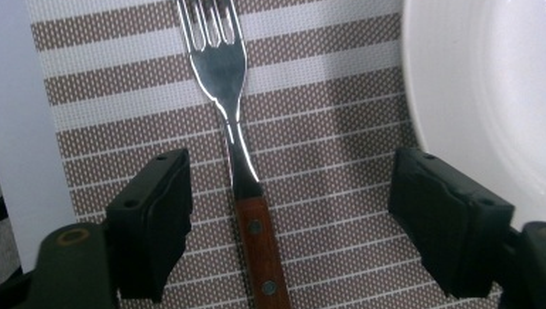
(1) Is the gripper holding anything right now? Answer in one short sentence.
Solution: No, the jaws are open and nothing is gripped between them.
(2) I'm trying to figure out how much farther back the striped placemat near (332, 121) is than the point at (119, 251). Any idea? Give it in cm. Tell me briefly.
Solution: 7.0 cm farther.
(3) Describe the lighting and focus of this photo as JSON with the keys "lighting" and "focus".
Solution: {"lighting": "dim and soft", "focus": "mostly clear, slightly soft"}
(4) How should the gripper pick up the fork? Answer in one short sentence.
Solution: Close the jaws on the sides of its handle and lift it gently, keeping clear of the plate.
